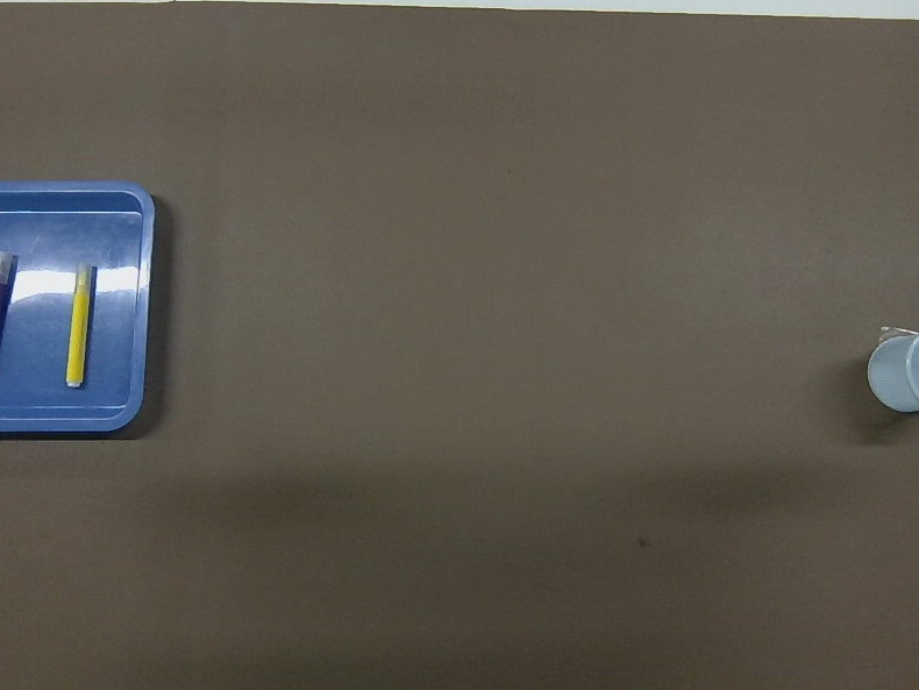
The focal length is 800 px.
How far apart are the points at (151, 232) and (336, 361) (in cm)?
24.3
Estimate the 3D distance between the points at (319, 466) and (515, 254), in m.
0.314
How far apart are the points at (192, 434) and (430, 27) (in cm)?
53.2
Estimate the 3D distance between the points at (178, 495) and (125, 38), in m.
0.528
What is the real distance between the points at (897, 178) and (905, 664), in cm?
52.9
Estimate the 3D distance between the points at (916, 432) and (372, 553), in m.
0.601
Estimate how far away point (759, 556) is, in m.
0.851
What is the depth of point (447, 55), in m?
0.930
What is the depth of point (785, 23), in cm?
93.3
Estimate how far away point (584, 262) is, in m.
0.893
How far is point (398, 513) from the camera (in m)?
0.850
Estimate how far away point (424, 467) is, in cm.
85.8
